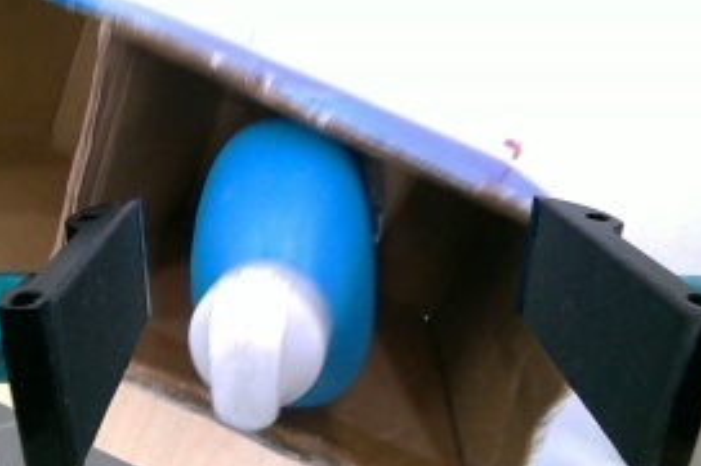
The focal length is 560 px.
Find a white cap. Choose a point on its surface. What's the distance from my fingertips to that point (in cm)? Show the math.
Where the fingertips would meet: pixel (334, 258), depth ≈ 11.4 cm
White cap: pixel (261, 320), depth ≈ 13.0 cm
Ahead = object depth - fingertip depth = 13.0 - 11.4 = 1.6 cm
Right of the fingertips ≈ -1.5 cm
Down from the fingertips ≈ 1.5 cm
Distance = √(ahead² + right² + down²) = √(1.6² + (-1.5)² + 1.5²) = 2.7 cm
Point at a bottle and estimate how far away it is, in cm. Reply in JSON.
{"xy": [284, 279], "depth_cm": 13.7}
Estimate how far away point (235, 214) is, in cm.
15.7
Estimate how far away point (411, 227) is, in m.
0.314
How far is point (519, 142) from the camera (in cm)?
29.5
